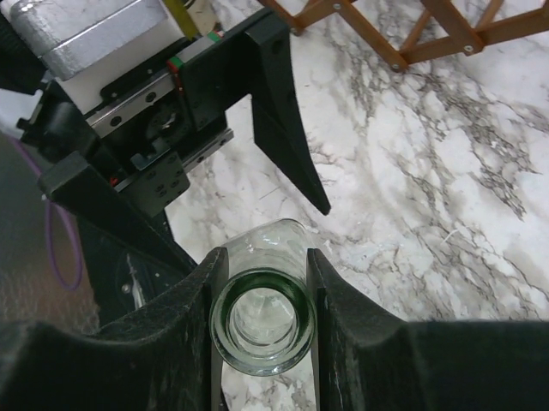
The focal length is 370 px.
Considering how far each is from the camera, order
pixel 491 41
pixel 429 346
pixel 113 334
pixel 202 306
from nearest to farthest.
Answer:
pixel 429 346
pixel 113 334
pixel 202 306
pixel 491 41

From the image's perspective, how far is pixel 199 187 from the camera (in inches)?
19.59

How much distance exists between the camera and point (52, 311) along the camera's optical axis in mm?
494

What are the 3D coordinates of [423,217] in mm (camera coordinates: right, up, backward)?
(168, -14, -415)

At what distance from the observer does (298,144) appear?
0.735 ft

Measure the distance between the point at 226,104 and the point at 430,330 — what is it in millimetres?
197

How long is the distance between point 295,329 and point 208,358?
29 millimetres

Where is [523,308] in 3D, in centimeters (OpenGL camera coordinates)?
(25.2, -10.4, -36.5)

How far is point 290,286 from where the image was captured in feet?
0.393

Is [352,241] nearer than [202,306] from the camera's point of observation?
No

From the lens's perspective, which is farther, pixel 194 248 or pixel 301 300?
pixel 194 248

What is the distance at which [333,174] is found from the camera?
0.457 metres

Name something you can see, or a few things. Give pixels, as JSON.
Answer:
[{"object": "clear wine bottle", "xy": [262, 321]}]

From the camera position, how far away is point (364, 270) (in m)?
0.414

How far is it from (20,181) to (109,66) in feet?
1.712

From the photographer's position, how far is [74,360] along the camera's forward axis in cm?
4.4

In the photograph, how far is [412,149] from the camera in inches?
17.36

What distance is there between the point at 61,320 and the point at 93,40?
47.2 centimetres
